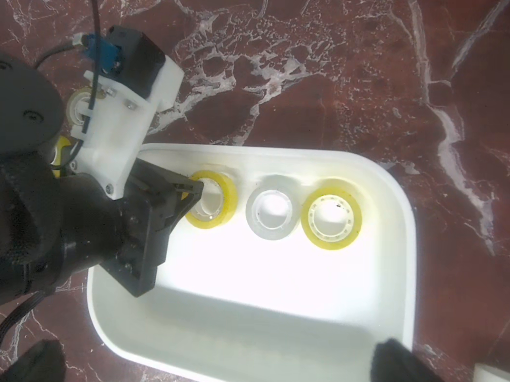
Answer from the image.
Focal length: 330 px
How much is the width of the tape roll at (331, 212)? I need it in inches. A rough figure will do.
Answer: Approximately 2 in.
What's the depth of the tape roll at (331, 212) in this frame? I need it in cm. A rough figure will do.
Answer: Approximately 28 cm.
